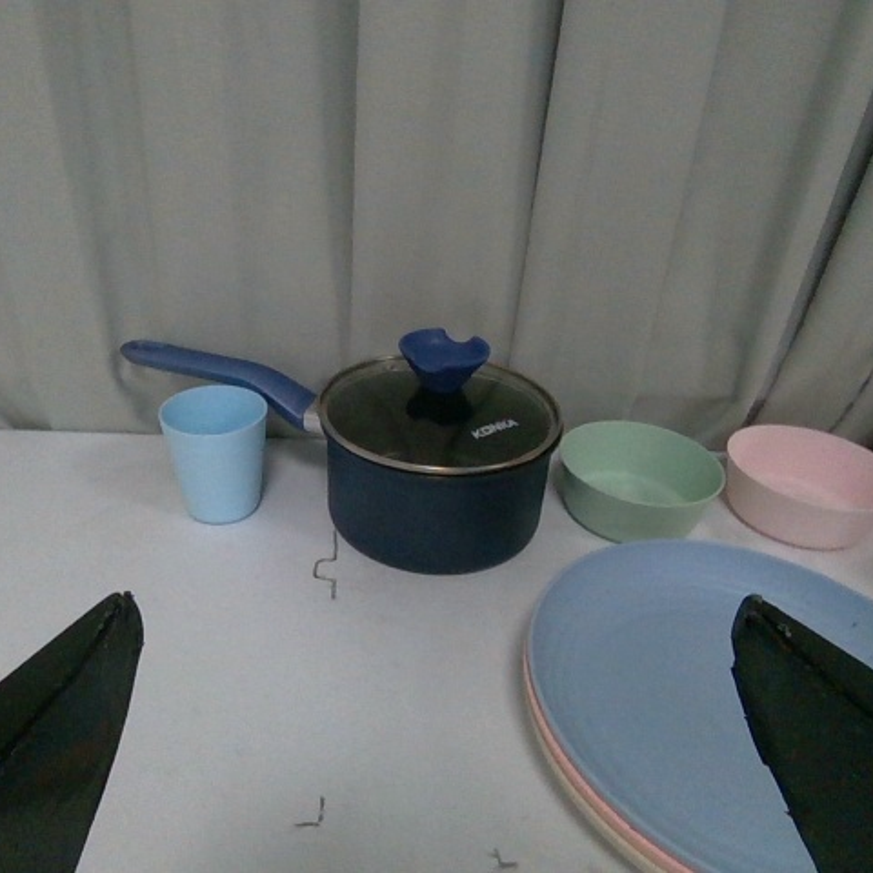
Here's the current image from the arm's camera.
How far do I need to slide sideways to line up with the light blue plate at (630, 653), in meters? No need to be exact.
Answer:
0.15 right
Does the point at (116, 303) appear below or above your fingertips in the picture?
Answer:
above
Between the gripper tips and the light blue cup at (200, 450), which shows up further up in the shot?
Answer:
the light blue cup at (200, 450)
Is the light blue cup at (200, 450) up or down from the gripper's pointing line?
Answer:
down
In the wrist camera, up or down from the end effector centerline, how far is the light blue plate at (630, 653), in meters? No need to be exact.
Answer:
0.25 down
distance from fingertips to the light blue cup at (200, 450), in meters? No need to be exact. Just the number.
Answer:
0.41
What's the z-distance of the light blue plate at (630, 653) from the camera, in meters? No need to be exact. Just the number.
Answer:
0.43
